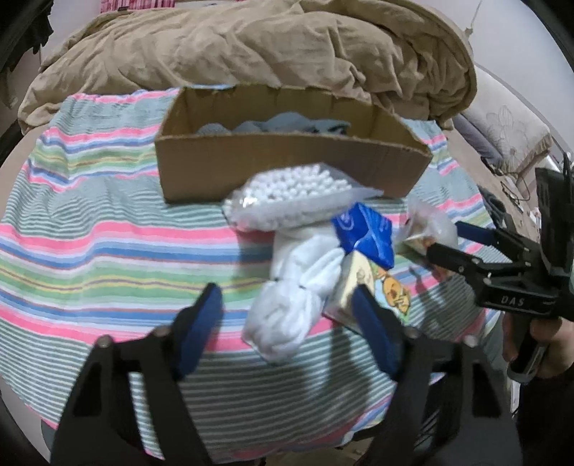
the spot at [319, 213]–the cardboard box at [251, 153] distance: 0.067 m
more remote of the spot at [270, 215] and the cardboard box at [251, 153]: the cardboard box at [251, 153]
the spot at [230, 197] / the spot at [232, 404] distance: 0.152 m
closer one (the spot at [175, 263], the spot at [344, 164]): the spot at [175, 263]
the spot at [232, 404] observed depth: 0.097 m
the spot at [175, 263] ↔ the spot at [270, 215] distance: 0.083 m
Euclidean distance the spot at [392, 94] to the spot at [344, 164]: 0.397 m
